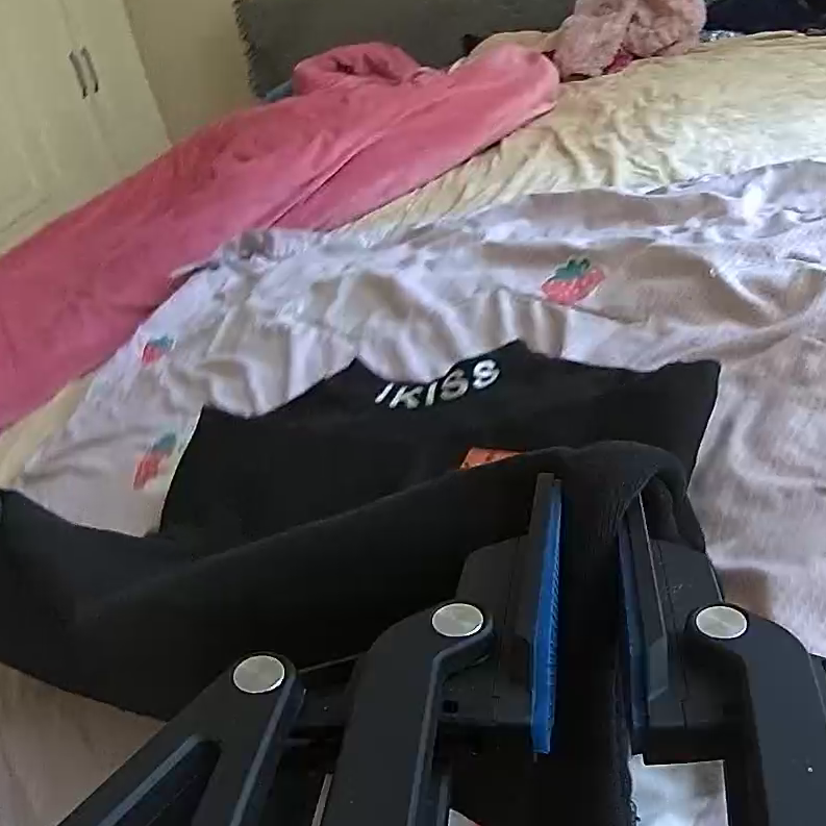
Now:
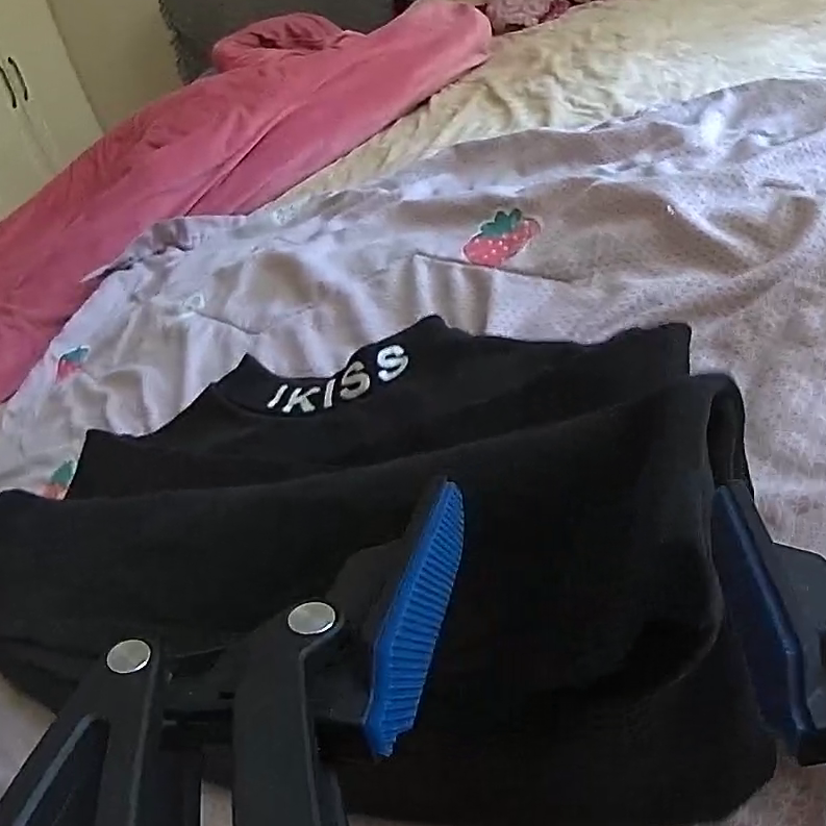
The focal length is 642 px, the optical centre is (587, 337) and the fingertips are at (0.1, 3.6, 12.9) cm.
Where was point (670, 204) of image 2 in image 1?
[712, 267]
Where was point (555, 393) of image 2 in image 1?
[617, 404]
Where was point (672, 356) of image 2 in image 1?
[705, 385]
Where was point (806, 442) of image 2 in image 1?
[797, 451]
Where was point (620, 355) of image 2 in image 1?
[666, 381]
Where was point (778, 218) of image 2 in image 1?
[796, 285]
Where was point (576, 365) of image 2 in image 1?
[634, 385]
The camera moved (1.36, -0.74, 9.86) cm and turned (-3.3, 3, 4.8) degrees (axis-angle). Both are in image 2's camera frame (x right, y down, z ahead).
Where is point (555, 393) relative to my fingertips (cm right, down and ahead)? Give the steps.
Match in image 1: (617, 404)
Lens distortion: small
Without the rotation = (617, 404) rotated by (3.3, -3, -4.8) degrees = (587, 365)
Parallax in x = 587 - 555 = 32 px
Pixels from centre = 587 - 587 = 0 px
Depth = (focal length × move right - pixels from centre × move ahead) / parallax = (642 × 1.36 - 0 × 9.86) / 32 = (873.12 - 0) / 32 = 873.12 / 32 = 27.3 cm
Right of the camera = (x - centre x) × depth / focal length = (555 - 587) × 27.3 / 642 = -1.4 cm
Down from the camera = (y - centre y) × depth / focal length = (393 - 337) × 27.3 / 642 = 2.4 cm
Offset = (right, down, depth) - fingertips = (-1.4, 2.4, 27.3) - (0.1, 3.6, 12.9) = (-1.5, -1.2, 14.4) cm
Between the fingers? no
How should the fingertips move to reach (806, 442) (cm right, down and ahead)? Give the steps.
Match in image 1: (797, 451)
Lens distortion: small
Without the rotation = (797, 451) rotated by (3.3, -3, -4.8) degrees = (766, 396)
Parallax in y = 396 - 442 = -46 px
Pixels from centre = 396 - 337 = 59 px
Depth = (focal length × move down - pixels from centre × move ahead) / parallax = (642 × (-0.74) - 59 × 9.86) / (-46) = (-475.08 - 581.74) / (-46) = -1056.82 / (-46) = 23.0 cm
Right of the camera ≈ 8.3 cm
Down from the camera ≈ 3.9 cm
Offset = (right, down, depth) - fingertips = (8.3, 3.9, 23.0) - (0.1, 3.6, 12.9) = (8.2, 0.3, 10.1) cm
Between the fingers? no
